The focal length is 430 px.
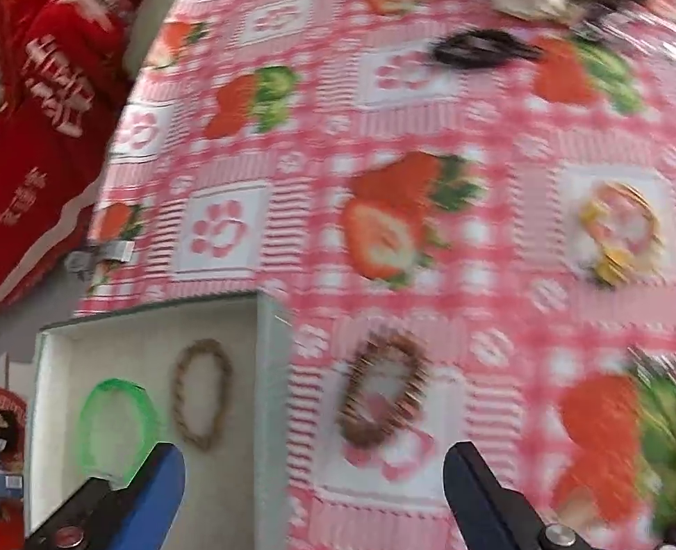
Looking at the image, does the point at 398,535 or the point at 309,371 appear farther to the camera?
the point at 309,371

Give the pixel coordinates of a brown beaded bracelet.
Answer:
(383, 391)

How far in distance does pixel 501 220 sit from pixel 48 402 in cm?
34.1

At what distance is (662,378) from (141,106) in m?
0.464

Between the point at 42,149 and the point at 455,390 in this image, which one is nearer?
the point at 455,390

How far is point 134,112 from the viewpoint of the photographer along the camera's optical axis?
36.7cm

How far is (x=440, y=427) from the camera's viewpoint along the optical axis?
7.64 inches

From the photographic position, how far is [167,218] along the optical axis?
0.312 metres

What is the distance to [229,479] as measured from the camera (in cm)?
21.2

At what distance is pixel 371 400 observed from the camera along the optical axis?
0.209m

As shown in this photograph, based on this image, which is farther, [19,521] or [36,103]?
[36,103]

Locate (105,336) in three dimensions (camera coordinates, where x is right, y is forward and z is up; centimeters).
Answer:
(-16.7, 27.4, -4.0)

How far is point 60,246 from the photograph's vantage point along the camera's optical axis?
1.068 metres

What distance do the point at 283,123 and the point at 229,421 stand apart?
0.212 m

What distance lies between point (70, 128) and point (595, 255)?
100.4 cm

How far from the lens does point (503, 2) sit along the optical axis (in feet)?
0.877

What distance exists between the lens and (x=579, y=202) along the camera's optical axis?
0.211 m

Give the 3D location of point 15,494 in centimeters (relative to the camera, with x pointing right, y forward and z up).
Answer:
(-52.3, 47.6, -33.3)
